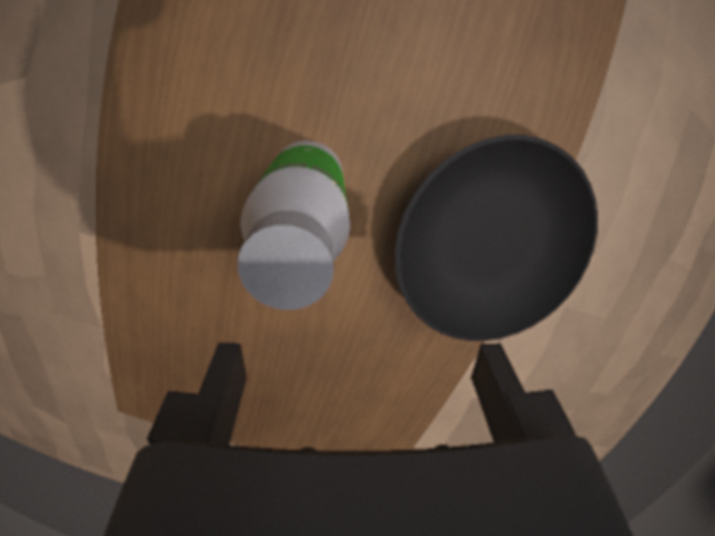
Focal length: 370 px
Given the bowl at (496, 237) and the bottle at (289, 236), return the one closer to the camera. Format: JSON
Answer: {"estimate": "bottle"}
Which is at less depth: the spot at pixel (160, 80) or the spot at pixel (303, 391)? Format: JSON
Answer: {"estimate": "spot at pixel (160, 80)"}
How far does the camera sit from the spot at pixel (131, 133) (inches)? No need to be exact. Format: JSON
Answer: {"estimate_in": 7}
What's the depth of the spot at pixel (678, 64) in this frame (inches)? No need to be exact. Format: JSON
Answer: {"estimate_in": 7}
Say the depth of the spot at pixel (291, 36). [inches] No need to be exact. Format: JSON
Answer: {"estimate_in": 7}
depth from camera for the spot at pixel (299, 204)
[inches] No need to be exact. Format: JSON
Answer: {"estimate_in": 5}
